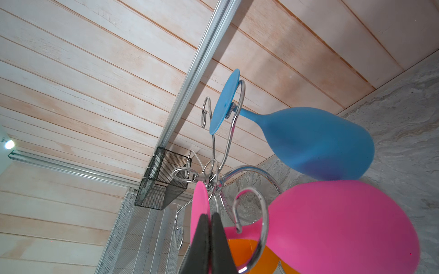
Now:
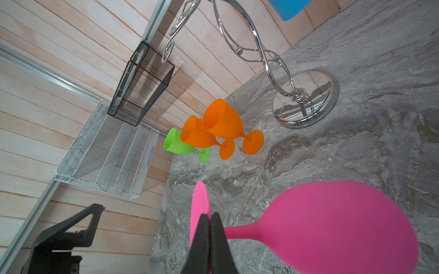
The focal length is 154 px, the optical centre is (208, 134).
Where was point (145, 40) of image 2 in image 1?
[161, 144]
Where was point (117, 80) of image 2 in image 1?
[141, 167]
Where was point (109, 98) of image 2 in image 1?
[136, 181]
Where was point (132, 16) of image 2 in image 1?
[146, 126]
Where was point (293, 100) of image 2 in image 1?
hidden
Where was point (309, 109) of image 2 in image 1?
hidden
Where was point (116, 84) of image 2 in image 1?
[140, 169]
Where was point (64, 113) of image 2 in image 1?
[98, 206]
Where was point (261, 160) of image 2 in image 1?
out of view
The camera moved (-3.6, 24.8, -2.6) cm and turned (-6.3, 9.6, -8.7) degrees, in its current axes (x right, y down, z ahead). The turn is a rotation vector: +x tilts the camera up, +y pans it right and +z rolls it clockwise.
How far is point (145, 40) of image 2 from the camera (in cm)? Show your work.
Match in image 1: (161, 144)
Lens distortion: small, but non-square pixels can throw off triangulation
Depth ≈ 52.8 cm
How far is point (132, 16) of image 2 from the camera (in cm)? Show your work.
Match in image 1: (146, 126)
Lens distortion: small, but non-square pixels can throw off triangulation
Depth ≈ 51.5 cm
